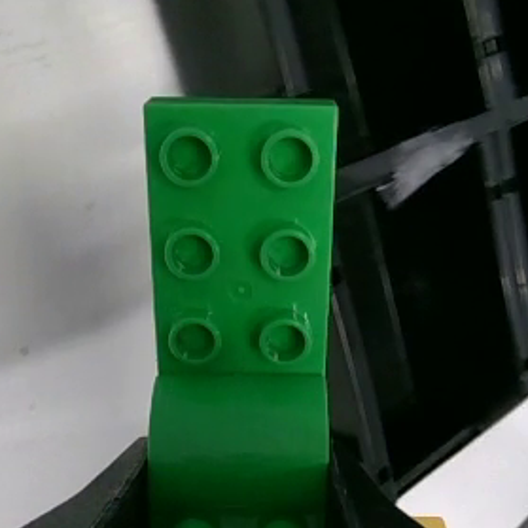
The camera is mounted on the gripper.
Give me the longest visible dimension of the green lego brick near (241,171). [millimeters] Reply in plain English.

It measures roughly 47 mm.

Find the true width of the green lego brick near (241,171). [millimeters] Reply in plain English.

roughly 30 mm

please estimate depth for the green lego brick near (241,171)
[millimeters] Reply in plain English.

Maybe 120 mm.

